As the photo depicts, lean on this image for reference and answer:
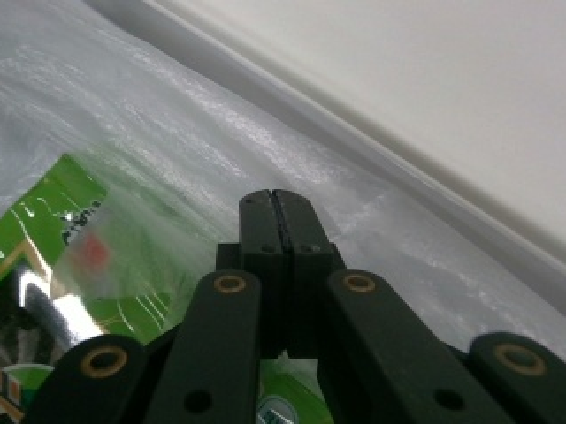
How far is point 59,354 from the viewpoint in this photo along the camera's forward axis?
0.302ft

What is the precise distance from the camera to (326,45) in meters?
0.14

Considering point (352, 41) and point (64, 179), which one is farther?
point (352, 41)

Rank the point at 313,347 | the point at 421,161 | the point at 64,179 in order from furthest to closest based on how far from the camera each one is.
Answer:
the point at 421,161 → the point at 64,179 → the point at 313,347

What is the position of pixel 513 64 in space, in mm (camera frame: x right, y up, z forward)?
(75, 48, 131)

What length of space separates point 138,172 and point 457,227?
0.09 m

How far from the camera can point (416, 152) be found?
0.12 meters

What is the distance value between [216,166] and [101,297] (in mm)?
47

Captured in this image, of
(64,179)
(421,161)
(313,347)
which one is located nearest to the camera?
(313,347)

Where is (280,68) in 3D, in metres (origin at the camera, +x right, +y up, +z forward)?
(-0.001, 0.052, 0.138)

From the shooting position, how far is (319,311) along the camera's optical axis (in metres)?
0.07

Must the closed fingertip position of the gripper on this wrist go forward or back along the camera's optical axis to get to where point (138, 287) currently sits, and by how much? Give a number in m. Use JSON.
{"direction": "back", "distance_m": 0.020}

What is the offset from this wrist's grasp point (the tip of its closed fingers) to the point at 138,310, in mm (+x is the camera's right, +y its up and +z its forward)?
(-34, -18, -21)

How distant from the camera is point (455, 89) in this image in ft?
0.43

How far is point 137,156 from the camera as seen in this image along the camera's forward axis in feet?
0.37

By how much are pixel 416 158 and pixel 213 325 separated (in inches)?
3.56

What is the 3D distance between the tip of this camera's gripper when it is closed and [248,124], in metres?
0.04

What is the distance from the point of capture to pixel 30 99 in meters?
0.13

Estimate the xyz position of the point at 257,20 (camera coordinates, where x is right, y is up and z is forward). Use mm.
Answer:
(-10, 73, 145)

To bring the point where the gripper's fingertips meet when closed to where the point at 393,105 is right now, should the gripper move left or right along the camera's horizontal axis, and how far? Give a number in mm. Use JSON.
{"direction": "right", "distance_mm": 37}

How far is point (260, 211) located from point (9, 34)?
0.15 m

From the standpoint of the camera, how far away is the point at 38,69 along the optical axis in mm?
141

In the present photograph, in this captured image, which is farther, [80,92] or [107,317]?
[80,92]

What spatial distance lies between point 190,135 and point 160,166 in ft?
0.05

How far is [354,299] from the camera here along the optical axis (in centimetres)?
6.7

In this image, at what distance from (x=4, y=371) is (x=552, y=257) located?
0.15 metres
